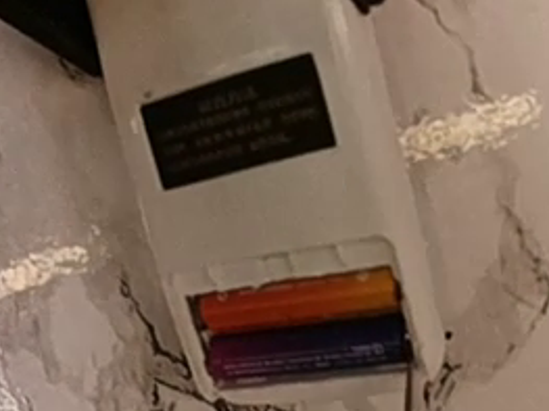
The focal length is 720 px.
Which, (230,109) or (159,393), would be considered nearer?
(230,109)

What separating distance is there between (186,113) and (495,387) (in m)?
0.105

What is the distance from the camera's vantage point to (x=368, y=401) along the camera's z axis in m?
0.169

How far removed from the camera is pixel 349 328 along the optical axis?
0.139 meters

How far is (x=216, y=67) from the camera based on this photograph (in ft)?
0.423

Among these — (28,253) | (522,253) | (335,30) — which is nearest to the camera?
(335,30)

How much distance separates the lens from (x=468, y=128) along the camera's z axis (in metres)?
0.174

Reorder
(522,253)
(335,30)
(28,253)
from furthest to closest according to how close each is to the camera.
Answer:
(522,253) → (28,253) → (335,30)

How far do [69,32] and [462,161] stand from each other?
97 millimetres

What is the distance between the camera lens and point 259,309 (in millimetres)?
143

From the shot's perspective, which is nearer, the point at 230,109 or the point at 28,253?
the point at 230,109

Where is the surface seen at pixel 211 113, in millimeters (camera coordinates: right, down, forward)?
(-12, -17, 132)

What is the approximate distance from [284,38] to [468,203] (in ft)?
0.244

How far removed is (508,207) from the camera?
17.5 centimetres

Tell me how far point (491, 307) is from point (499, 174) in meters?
0.034

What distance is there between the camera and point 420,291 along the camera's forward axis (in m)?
0.131

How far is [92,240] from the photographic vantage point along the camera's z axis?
158mm

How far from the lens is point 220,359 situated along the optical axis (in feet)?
0.490

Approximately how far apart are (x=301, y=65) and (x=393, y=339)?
0.178ft

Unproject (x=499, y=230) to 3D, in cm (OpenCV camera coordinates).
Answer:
(5.7, 0.6, 17.5)

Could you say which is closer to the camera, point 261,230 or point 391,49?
point 261,230

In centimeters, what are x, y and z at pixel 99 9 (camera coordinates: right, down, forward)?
(-3.5, -3.8, 13.5)

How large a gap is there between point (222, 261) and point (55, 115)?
2.08 inches
